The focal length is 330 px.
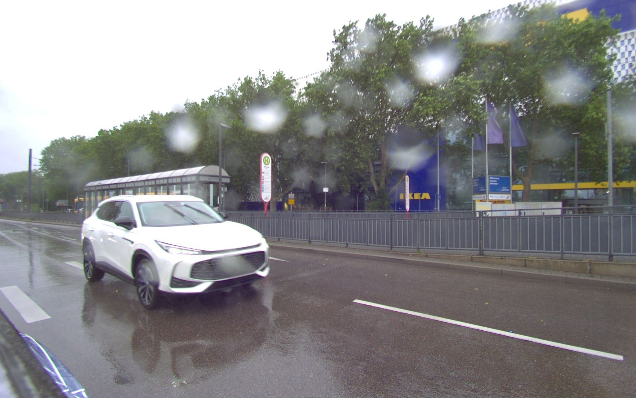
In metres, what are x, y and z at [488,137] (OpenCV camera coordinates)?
(15.53, -5.23, 29.30)

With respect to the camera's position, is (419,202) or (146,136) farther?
(146,136)

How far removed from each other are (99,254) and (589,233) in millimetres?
8905

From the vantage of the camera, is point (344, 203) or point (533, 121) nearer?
point (533, 121)

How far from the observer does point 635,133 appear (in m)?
25.3

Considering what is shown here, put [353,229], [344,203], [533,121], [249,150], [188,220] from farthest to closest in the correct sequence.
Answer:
1. [344,203]
2. [249,150]
3. [533,121]
4. [353,229]
5. [188,220]

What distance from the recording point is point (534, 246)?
659 centimetres

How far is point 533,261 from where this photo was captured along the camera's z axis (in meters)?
6.48

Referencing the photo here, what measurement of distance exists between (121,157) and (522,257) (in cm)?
6466

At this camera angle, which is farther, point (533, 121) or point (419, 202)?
point (419, 202)

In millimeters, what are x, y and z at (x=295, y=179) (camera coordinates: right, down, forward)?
(-2825, -2864, 52070)

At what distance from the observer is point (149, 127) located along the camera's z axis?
208ft

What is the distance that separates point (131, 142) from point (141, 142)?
280cm

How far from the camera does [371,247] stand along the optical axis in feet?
30.1

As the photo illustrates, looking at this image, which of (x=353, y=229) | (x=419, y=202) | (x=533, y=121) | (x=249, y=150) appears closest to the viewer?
(x=353, y=229)

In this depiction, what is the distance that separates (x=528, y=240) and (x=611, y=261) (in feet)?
4.13

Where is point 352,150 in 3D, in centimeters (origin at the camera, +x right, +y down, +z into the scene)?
(445, -528, 3768)

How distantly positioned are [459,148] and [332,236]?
30911mm

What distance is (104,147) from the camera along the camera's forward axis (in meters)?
60.4

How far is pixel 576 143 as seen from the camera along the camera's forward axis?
2824cm

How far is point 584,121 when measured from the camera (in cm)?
2943

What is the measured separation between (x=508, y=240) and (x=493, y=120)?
26.6 metres

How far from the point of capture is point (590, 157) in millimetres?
28395
